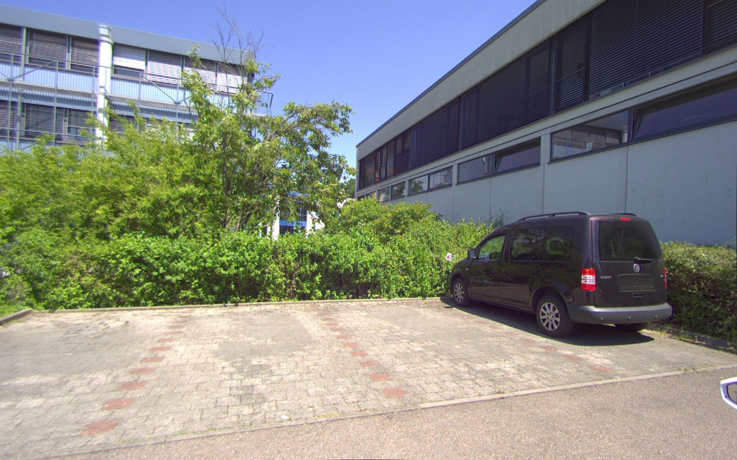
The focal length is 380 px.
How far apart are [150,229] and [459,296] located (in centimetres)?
670

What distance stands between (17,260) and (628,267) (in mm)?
10189

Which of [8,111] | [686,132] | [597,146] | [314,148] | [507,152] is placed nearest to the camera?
[686,132]

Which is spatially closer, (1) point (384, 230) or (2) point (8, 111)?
(1) point (384, 230)

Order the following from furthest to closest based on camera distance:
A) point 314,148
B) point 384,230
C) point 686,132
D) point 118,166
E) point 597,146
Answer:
point 384,230, point 314,148, point 597,146, point 686,132, point 118,166

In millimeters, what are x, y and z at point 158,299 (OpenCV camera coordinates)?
(-4308, 1303, 7656)

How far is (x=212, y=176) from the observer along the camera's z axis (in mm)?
9394

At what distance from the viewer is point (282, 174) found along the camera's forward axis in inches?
414

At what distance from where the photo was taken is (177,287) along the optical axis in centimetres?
774

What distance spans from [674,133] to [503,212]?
20.0 feet

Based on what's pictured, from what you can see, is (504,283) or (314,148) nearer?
(504,283)

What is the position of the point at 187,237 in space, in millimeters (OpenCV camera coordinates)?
(-3764, 89, 7745)

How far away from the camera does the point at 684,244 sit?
706 centimetres

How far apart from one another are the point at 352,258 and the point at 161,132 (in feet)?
16.4

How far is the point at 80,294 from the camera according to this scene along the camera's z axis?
23.0ft

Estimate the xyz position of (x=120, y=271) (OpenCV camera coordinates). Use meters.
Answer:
(-4.77, 0.70, 7.19)

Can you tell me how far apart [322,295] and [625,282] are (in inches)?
229

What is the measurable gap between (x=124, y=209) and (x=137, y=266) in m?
1.38

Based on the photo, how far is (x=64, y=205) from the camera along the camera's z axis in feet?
25.7

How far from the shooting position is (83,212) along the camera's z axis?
785 cm

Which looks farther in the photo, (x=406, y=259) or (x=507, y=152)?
(x=507, y=152)

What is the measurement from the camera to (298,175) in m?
11.5

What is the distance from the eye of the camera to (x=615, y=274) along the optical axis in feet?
17.4
